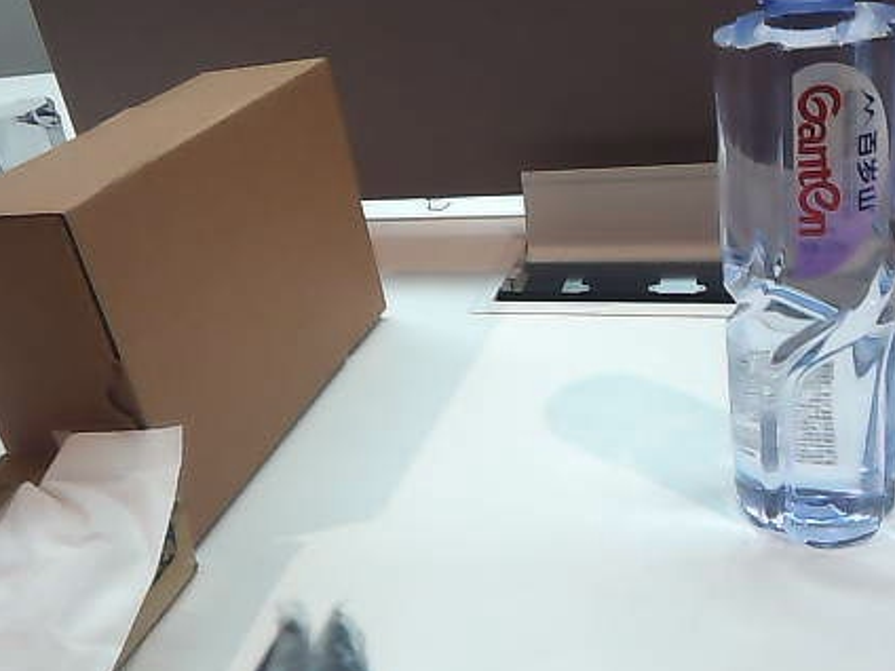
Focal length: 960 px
<question>fingers to the bottle at x=813, y=66 how far</question>
<answer>Around 10.6 in</answer>
<question>fingers to the brown cardboard box at x=167, y=271 how far</question>
<answer>Around 13.8 in</answer>
